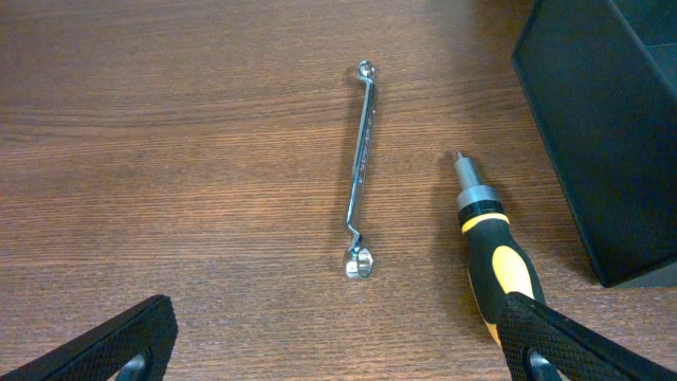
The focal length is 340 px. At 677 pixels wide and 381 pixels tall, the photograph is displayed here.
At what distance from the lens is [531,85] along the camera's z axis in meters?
0.246

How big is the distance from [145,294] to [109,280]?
26mm

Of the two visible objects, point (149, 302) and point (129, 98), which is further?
point (129, 98)

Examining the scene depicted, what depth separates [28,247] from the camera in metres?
0.217

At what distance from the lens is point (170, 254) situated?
0.681ft

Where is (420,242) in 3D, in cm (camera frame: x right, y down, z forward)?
(4.7, 3.0, 19.9)

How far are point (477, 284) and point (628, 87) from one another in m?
0.118

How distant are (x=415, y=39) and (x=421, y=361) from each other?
0.242 meters

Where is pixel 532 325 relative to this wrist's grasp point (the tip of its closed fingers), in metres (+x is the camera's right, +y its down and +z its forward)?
(0.046, -0.002, -0.015)

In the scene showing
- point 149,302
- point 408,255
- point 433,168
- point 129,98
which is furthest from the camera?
point 129,98

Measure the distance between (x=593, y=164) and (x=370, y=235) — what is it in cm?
12.9

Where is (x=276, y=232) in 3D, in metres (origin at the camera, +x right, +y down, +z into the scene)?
(-0.038, 0.025, 0.209)

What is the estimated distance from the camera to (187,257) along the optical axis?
0.675 feet

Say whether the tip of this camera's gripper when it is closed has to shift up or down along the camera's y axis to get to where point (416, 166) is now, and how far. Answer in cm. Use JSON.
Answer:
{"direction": "up", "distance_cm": 5.0}

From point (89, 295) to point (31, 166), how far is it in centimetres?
12.5

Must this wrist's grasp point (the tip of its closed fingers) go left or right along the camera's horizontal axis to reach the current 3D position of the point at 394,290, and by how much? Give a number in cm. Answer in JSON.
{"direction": "right", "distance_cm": 3.1}

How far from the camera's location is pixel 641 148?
0.507 ft

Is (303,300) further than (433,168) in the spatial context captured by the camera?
No

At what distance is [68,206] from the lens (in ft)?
0.756

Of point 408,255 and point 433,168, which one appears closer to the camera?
point 408,255

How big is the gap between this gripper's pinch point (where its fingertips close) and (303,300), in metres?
0.098

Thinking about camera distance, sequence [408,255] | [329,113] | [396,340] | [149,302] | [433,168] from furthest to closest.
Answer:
[329,113] → [433,168] → [408,255] → [396,340] → [149,302]

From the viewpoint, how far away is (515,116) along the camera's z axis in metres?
0.238

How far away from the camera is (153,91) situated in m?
0.280

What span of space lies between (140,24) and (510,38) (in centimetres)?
33.9

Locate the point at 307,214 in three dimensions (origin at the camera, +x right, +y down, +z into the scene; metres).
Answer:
(-0.020, 0.014, 0.214)

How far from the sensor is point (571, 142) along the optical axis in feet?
0.676
